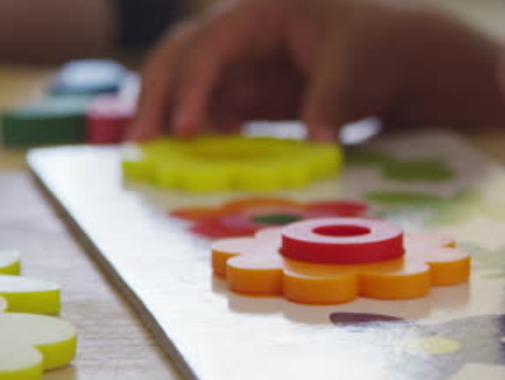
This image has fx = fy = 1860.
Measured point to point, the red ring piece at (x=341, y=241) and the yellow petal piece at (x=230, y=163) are 0.153 m apart.
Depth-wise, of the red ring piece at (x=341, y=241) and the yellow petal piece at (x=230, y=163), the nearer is the red ring piece.
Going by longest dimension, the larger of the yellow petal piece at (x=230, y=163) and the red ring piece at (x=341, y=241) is the yellow petal piece.
